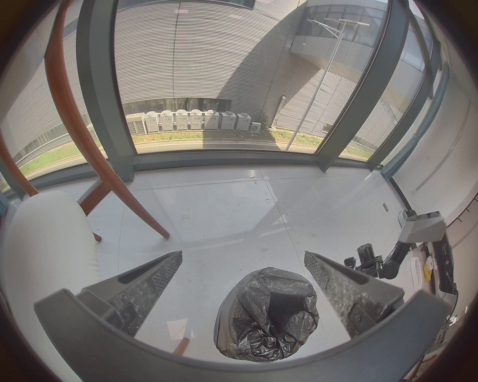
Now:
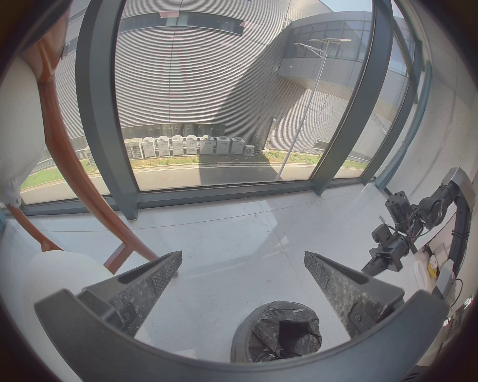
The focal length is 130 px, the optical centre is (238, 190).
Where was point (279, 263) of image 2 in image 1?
[277, 233]
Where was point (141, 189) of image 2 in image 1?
[139, 152]
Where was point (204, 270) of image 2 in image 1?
[197, 233]
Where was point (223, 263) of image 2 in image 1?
[218, 227]
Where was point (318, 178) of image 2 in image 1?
[323, 154]
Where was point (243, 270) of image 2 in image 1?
[238, 236]
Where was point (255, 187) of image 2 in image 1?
[257, 154]
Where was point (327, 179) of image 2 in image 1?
[331, 157]
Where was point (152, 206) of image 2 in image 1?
[148, 168]
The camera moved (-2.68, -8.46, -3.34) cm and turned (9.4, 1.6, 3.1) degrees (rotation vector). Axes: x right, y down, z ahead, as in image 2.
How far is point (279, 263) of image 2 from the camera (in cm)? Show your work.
Match in image 1: (277, 233)
Lens distortion: too large to triangulate
Estimated depth ≈ 61.1 cm
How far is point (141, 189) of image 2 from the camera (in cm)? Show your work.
Match in image 1: (139, 152)
Lens distortion: too large to triangulate
Estimated depth ≈ 67.4 cm
